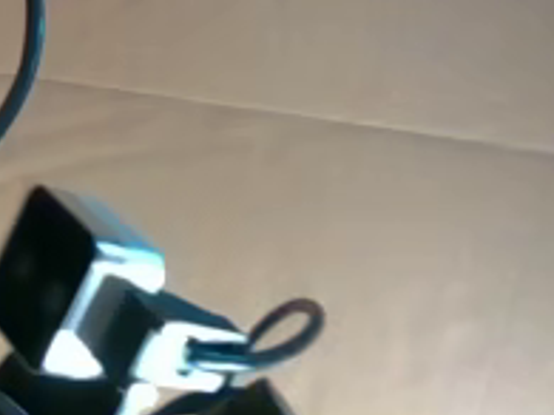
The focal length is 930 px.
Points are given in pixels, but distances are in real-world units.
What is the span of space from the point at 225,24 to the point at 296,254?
0.717 ft

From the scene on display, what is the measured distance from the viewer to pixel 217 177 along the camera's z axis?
0.865m

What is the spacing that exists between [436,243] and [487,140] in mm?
101

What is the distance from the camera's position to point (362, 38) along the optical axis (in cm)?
87.0

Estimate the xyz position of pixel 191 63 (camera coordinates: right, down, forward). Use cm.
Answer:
(-8.0, -12.6, 84.6)

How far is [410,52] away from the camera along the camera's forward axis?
2.887ft

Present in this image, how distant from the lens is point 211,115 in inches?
33.69

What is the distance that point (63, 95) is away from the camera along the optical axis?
0.828m

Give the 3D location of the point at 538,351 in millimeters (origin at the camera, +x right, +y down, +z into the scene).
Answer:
(245, 142, 948)

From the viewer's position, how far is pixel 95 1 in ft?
2.697

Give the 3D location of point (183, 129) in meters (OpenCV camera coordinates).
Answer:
(-0.088, -0.069, 0.852)

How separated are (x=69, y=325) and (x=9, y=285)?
0.097 feet

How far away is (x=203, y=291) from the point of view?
2.881ft

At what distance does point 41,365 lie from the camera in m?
0.230

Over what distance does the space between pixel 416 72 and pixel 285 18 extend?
0.127 m

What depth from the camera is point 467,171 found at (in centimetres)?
90.6

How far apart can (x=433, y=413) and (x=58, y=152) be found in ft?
1.464
